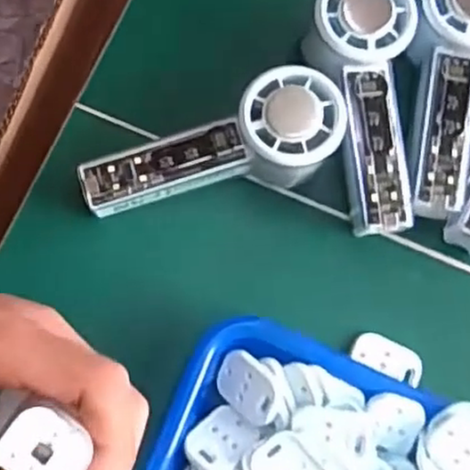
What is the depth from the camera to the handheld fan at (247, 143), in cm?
41.0
